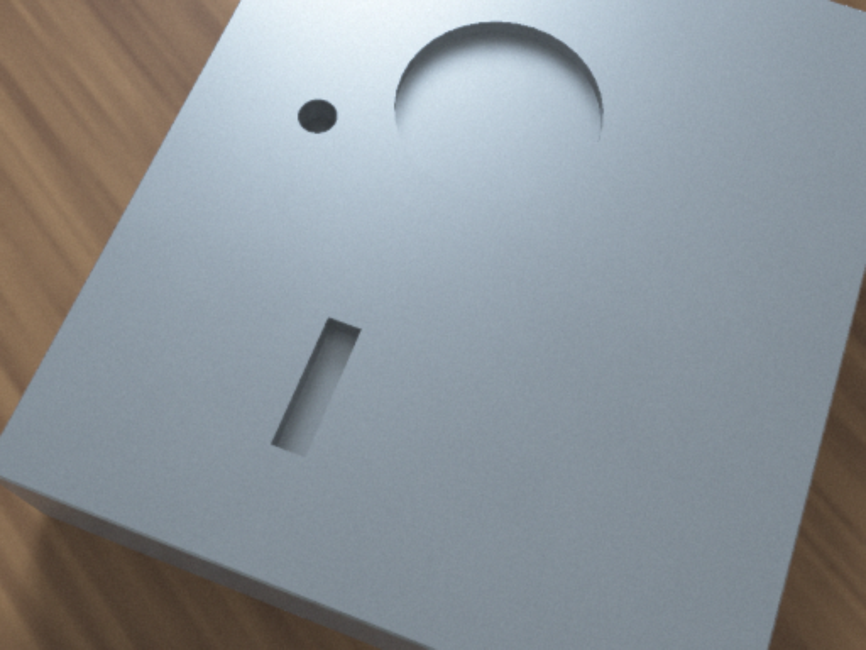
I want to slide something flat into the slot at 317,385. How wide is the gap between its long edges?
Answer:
0.7 centimetres
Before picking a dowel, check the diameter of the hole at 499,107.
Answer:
4.7 centimetres
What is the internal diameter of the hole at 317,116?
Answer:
0.9 centimetres
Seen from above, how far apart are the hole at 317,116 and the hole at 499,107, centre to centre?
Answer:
4.0 centimetres
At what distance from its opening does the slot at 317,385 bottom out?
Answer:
0.6 centimetres
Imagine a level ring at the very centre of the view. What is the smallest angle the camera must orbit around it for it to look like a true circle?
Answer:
22°
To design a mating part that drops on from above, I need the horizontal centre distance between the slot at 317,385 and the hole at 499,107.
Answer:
7.6 centimetres
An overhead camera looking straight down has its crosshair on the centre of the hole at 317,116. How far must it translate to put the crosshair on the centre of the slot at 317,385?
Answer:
6.3 centimetres
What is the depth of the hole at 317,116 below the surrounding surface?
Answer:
0.7 centimetres
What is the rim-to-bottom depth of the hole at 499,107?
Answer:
0.4 centimetres
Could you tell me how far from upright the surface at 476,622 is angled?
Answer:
90°
